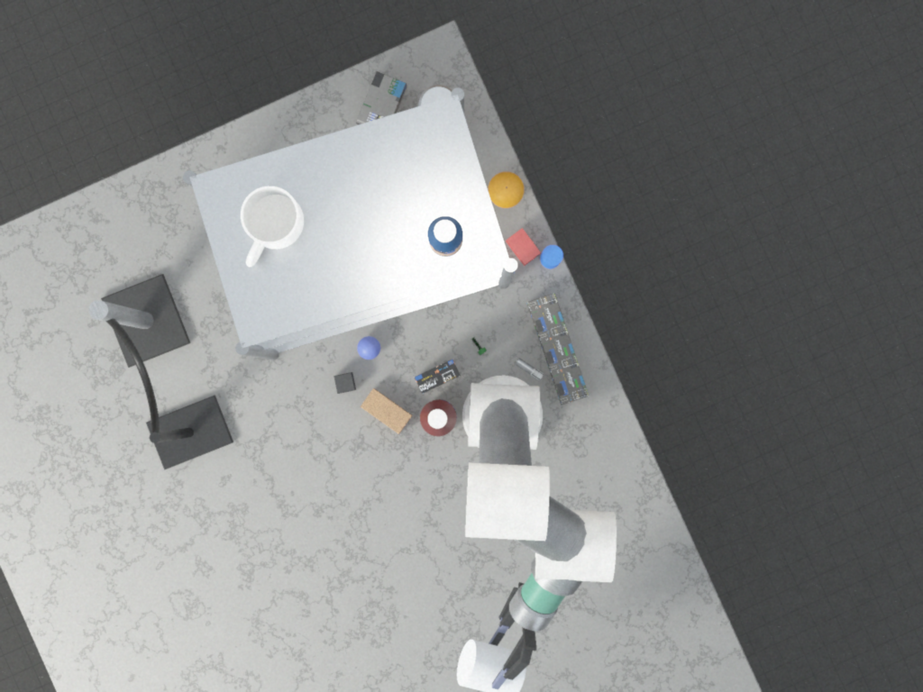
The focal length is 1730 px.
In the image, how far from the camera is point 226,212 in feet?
8.37

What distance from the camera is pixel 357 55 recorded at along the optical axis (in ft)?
12.16

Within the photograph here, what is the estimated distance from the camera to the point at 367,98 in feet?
9.66

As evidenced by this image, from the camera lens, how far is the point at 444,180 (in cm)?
255.3

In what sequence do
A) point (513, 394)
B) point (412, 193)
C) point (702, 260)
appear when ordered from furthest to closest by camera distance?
1. point (702, 260)
2. point (513, 394)
3. point (412, 193)

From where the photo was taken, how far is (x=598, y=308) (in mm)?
3693

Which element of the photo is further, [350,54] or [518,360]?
[350,54]

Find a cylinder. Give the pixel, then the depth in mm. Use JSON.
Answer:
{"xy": [551, 257], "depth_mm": 2906}

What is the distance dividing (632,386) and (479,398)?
93.1 centimetres

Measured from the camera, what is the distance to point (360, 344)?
2.94 m

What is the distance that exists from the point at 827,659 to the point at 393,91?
5.210ft

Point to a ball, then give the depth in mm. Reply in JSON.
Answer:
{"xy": [369, 348], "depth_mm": 2931}

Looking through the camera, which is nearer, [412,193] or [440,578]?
[412,193]

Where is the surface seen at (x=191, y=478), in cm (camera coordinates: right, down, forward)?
(-46.1, 22.6, 296.5)

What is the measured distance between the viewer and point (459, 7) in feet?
12.17

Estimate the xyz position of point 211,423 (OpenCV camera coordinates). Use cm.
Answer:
(-42.6, 13.3, 295.2)

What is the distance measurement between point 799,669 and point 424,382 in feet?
4.16

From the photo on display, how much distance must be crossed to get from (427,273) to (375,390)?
0.44m

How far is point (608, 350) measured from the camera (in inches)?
145.30
